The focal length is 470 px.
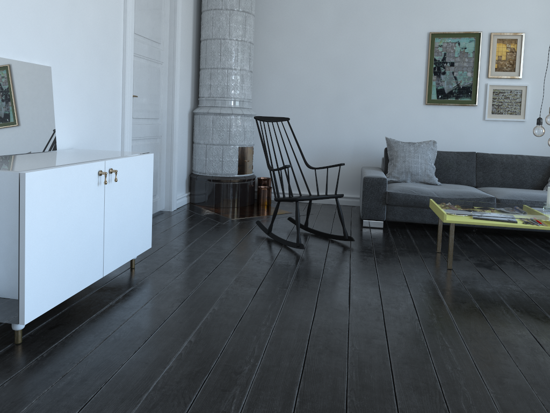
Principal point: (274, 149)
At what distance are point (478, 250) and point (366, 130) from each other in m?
2.10

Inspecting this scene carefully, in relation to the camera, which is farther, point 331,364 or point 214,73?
point 214,73

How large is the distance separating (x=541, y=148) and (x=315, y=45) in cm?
277

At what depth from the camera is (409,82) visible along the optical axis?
17.7ft

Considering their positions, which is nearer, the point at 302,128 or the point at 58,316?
the point at 58,316

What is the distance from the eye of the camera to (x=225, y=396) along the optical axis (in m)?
1.67

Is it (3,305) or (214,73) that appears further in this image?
(214,73)

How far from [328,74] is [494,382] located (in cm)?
414

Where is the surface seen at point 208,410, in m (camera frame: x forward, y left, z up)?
(1.58, 0.22, -0.87)

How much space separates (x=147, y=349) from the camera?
1974 mm

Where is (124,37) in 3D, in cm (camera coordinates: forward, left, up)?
(370, 118, 88)

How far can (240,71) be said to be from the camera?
5185 millimetres

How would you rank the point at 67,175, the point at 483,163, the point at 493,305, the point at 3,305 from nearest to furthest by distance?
the point at 3,305 → the point at 67,175 → the point at 493,305 → the point at 483,163

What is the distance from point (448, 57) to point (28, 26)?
429 cm

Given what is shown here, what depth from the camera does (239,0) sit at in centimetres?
511

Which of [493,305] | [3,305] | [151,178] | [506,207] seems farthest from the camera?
[506,207]

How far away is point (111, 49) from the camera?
11.6ft

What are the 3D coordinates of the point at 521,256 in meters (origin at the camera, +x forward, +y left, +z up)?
(3.65, -1.90, -0.82)

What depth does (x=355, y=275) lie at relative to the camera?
3.04 m

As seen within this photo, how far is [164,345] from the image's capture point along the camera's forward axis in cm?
202

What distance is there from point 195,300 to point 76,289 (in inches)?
23.9

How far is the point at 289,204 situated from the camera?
5.51 meters

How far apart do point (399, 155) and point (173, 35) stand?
2.58 m
